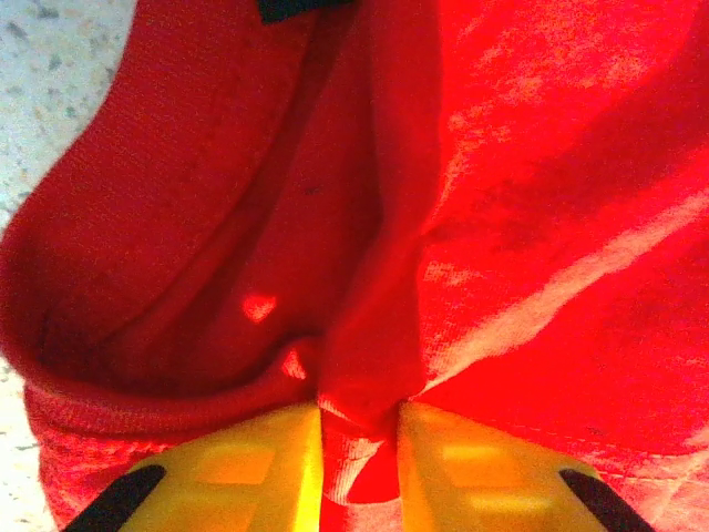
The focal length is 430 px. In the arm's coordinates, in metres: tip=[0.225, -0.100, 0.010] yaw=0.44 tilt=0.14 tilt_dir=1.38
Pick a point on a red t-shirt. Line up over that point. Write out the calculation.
Red t-shirt: pixel (499, 200)
Where the gripper would land: (360, 423)
Offset right in the picture ≈ 0.025 m
Offset up in the picture ≈ 0.049 m
Picture right, in the arm's axes = (cos(yaw), sin(yaw)) = (cos(0.44), sin(0.44)) = (0.905, 0.426)
Picture up, in the arm's axes = (-sin(yaw), cos(yaw)) = (-0.426, 0.905)
Move = offset right · picture right + offset up · picture up = 0.025 · (0.905, 0.426) + 0.049 · (-0.426, 0.905) = (0.002, 0.055) m
Goal = tip + move = (0.225, -0.100) + (0.002, 0.055) = (0.227, -0.045) m
Distance to move = √(0.002² + 0.055²) = 0.055 m
Lined up before moving (within 0.02 m)? 0.055 ≥ 0.02, so no
